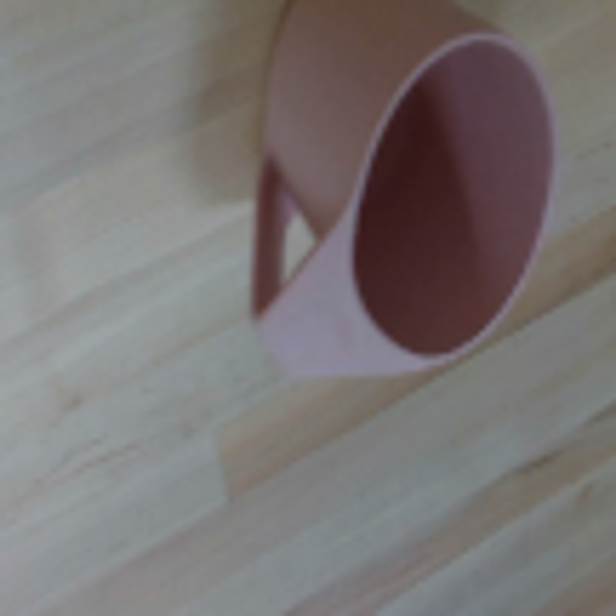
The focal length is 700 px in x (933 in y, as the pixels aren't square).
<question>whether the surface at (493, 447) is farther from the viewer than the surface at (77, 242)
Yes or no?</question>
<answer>yes</answer>
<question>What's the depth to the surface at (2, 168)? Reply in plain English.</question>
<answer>The camera is 285 millimetres from the surface at (2, 168).</answer>
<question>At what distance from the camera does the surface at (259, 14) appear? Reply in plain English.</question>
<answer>It's roughly 297 millimetres from the lens.</answer>
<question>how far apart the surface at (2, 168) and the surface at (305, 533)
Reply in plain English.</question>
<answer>It comes to 215 millimetres.</answer>
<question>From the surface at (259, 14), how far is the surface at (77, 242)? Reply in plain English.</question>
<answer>Estimated: 105 millimetres.</answer>
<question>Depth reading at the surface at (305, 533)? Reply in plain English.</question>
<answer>That's 400 millimetres.</answer>
